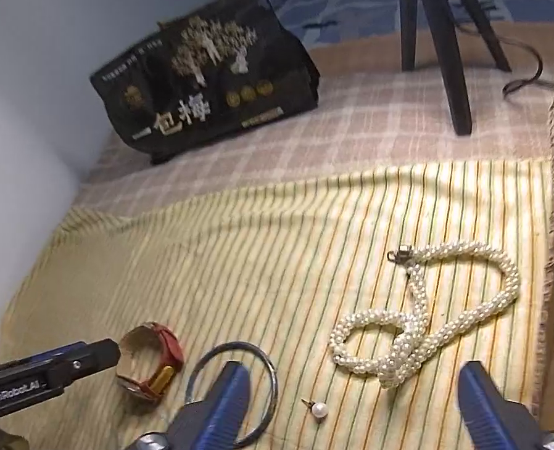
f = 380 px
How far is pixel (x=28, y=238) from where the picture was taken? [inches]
It's roughly 18.7 inches from the lens.
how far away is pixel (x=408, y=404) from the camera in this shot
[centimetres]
About 16.5 centimetres from the camera.
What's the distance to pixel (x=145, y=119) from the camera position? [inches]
Looks like 16.3 inches.
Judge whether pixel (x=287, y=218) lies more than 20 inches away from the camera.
No.
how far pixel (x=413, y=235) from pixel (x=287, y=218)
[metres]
~0.096 metres
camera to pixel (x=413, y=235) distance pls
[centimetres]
Around 22.5 centimetres.
